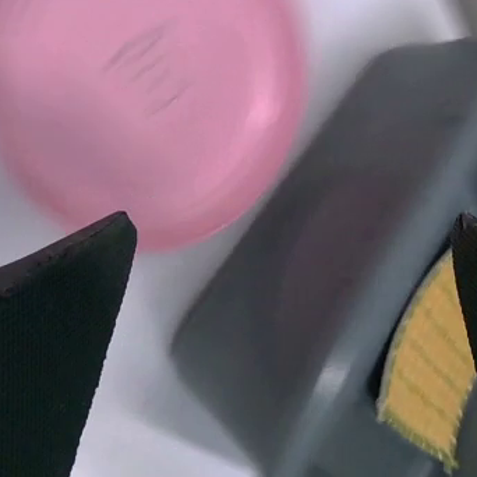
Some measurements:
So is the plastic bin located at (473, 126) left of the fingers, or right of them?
Right.
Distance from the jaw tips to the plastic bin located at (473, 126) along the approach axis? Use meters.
Approx. 0.118 meters.
